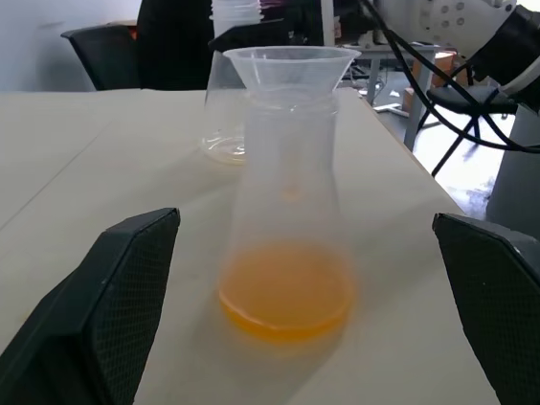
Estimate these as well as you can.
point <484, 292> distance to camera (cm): 7.5
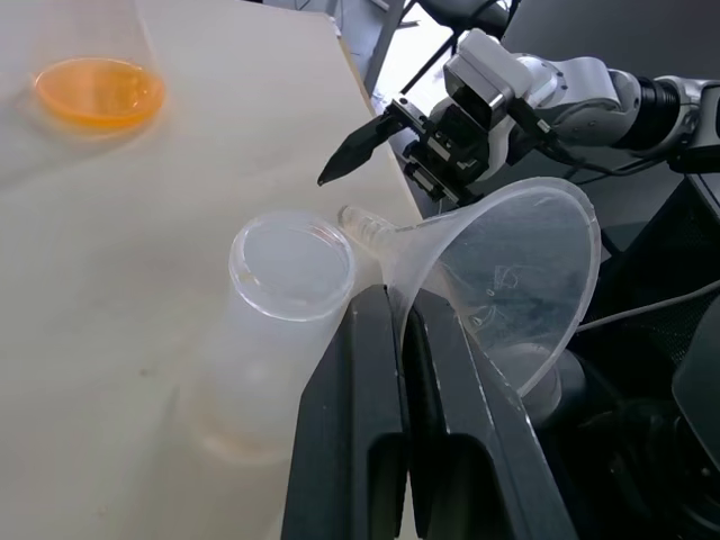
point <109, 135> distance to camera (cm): 35.1
